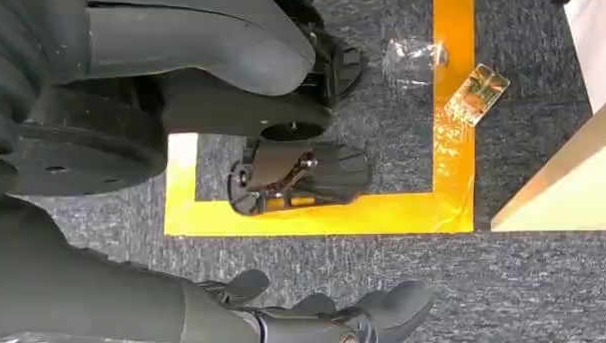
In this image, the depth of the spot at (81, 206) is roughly 87.1 centimeters.
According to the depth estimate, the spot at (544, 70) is 62.7 centimeters from the camera.
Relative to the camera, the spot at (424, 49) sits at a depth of 68.0 centimeters.
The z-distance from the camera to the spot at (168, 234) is 79.2 centimeters.
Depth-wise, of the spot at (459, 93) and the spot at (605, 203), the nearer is the spot at (605, 203).
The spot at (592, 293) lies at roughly 55.6 centimeters from the camera.
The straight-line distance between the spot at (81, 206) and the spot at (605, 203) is 87.2 centimeters.
